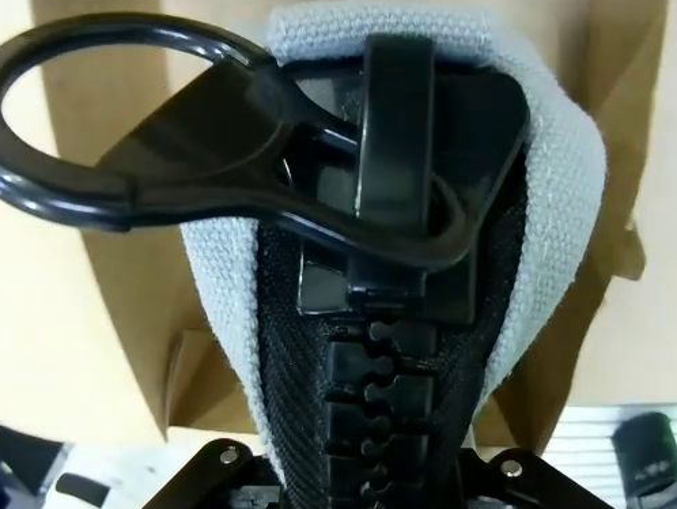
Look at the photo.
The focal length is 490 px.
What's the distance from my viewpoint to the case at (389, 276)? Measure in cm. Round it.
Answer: 6cm.
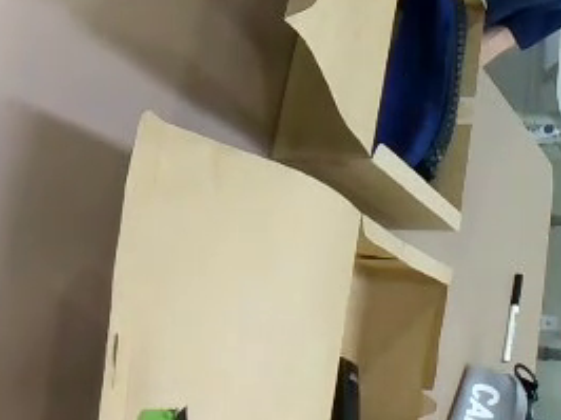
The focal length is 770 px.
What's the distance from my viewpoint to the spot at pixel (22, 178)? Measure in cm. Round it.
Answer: 39cm.
